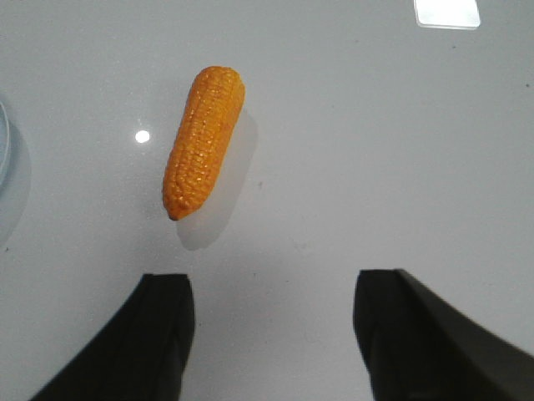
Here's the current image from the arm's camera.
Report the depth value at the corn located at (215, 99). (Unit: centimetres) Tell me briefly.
The corn located at (215, 99) appears at a camera distance of 32.1 cm.
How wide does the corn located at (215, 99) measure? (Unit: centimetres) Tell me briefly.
The corn located at (215, 99) measures 3.9 cm across.
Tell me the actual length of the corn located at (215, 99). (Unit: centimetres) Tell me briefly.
From one end to the other, the corn located at (215, 99) is roughly 12.9 cm.
